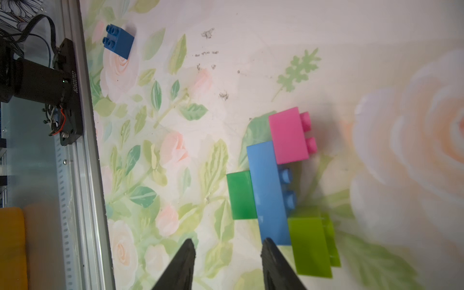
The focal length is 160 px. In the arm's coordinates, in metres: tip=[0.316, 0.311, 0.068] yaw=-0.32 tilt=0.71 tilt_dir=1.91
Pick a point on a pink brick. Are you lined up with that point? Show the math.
Pink brick: at (288, 135)
Spot straight below the gripper: (251, 223)
Error right in the image ≈ 0.031 m
Error up in the image ≈ 0.063 m
Image right, in the arm's axes = (cos(yaw), sin(yaw)) = (cos(-0.32), sin(-0.32)) = (0.949, -0.315)
Image up, in the arm's axes = (-sin(yaw), cos(yaw)) = (0.315, 0.949)
Move = error right × image right + error up × image up = 0.031 × (0.949, -0.315) + 0.063 × (0.315, 0.949) = (0.049, 0.050) m
Target = tip + move = (0.316, 0.311) + (0.049, 0.050) = (0.365, 0.361) m
Length of the move = √(0.049² + 0.050²) = 0.070 m
Lined up (within 0.02 m)? 0.070 ≥ 0.02, so no
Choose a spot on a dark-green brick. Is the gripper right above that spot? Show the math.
Dark-green brick: at (241, 194)
Spot straight below the gripper: (251, 223)
Error right in the image ≈ -0.007 m
Error up in the image ≈ 0.021 m
Image right, in the arm's axes = (cos(yaw), sin(yaw)) = (cos(-0.32), sin(-0.32)) = (0.949, -0.315)
Image up, in the arm's axes = (-sin(yaw), cos(yaw)) = (0.315, 0.949)
Move = error right × image right + error up × image up = -0.007 × (0.949, -0.315) + 0.021 × (0.315, 0.949) = (0.000, 0.022) m
Target = tip + move = (0.316, 0.311) + (0.000, 0.022) = (0.316, 0.333) m
Length of the move = √(0.000² + 0.022²) = 0.022 m
Lined up (within 0.02 m)? 0.022 ≥ 0.02, so no
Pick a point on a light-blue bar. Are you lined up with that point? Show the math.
Light-blue bar: at (268, 191)
Spot straight below the gripper: (251, 223)
Error right in the image ≈ 0.016 m
Error up in the image ≈ 0.026 m
Image right, in the arm's axes = (cos(yaw), sin(yaw)) = (cos(-0.32), sin(-0.32)) = (0.949, -0.315)
Image up, in the arm's axes = (-sin(yaw), cos(yaw)) = (0.315, 0.949)
Move = error right × image right + error up × image up = 0.016 × (0.949, -0.315) + 0.026 × (0.315, 0.949) = (0.023, 0.020) m
Target = tip + move = (0.316, 0.311) + (0.023, 0.020) = (0.339, 0.331) m
Length of the move = √(0.023² + 0.020²) = 0.030 m
Lined up (within 0.02 m)? 0.030 ≥ 0.02, so no
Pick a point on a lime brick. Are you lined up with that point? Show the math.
Lime brick: at (311, 245)
Spot straight below the gripper: (251, 223)
Error right in the image ≈ 0.043 m
Error up in the image ≈ -0.004 m
Image right, in the arm's axes = (cos(yaw), sin(yaw)) = (cos(-0.32), sin(-0.32)) = (0.949, -0.315)
Image up, in the arm's axes = (-sin(yaw), cos(yaw)) = (0.315, 0.949)
Move = error right × image right + error up × image up = 0.043 × (0.949, -0.315) + (-0.004) × (0.315, 0.949) = (0.040, -0.017) m
Target = tip + move = (0.316, 0.311) + (0.040, -0.017) = (0.356, 0.294) m
Length of the move = √(0.040² + (-0.017)²) = 0.043 m
Lined up (within 0.02 m)? 0.043 ≥ 0.02, so no
